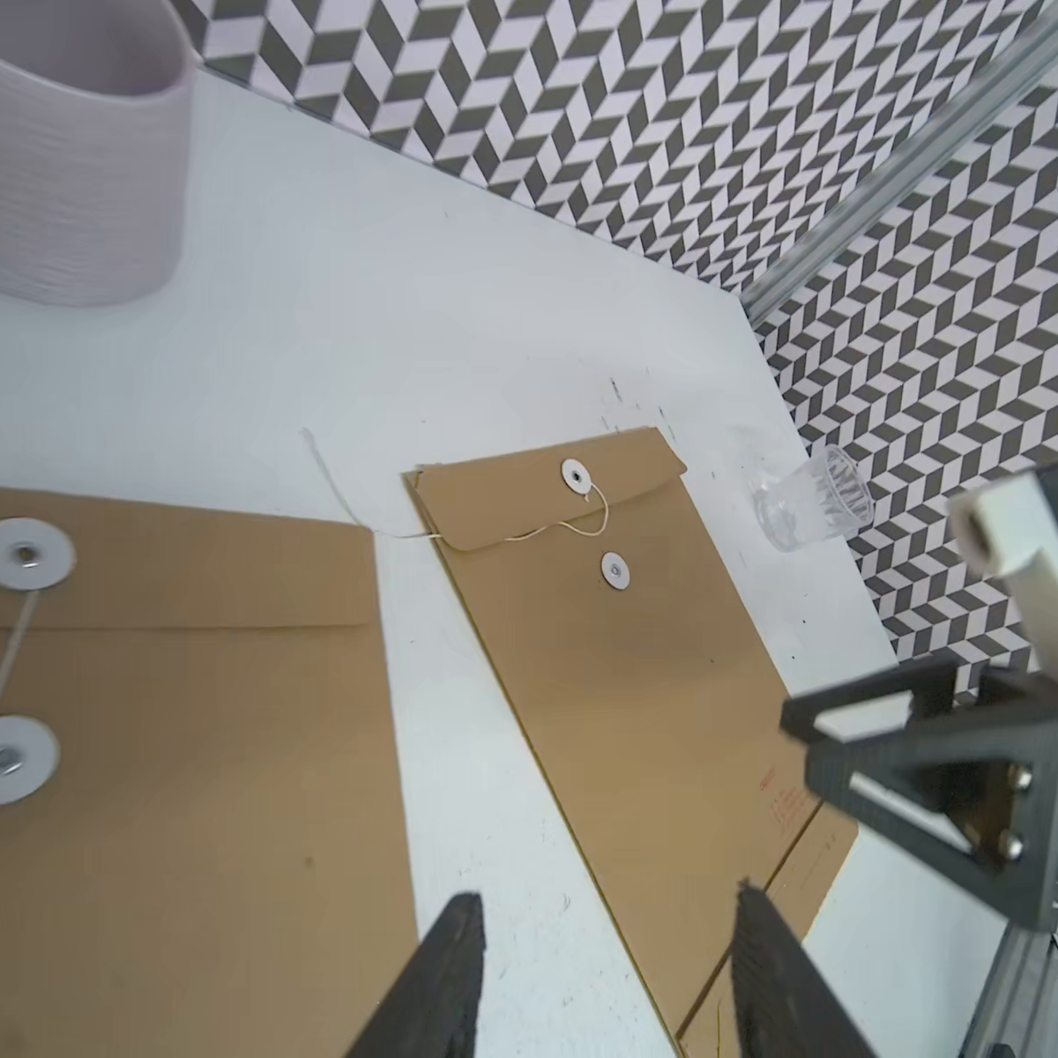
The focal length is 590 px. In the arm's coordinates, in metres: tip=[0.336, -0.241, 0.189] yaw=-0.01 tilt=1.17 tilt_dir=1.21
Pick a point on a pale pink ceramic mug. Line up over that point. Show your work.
Pale pink ceramic mug: at (1, 119)
Going straight down, the gripper lands at: (271, 947)
Offset right in the image ~ -0.153 m
Offset up in the image ~ 0.194 m
Image right, in the arm's axes = (cos(yaw), sin(yaw)) = (cos(-0.01), sin(-0.01)) = (1.000, -0.010)
Image up, in the arm's axes = (-sin(yaw), cos(yaw)) = (0.010, 1.000)
Move = offset right * image right + offset up * image up = -0.153 * (1.000, -0.010) + 0.194 * (0.010, 1.000) = (-0.151, 0.196) m
New position = tip + move = (0.336, -0.241) + (-0.151, 0.196) = (0.185, -0.045) m
Distance to move = sqrt((-0.151)**2 + 0.196**2) = 0.247 m
Already lined up (within 0.02 m)? 0.247 >= 0.02, so no
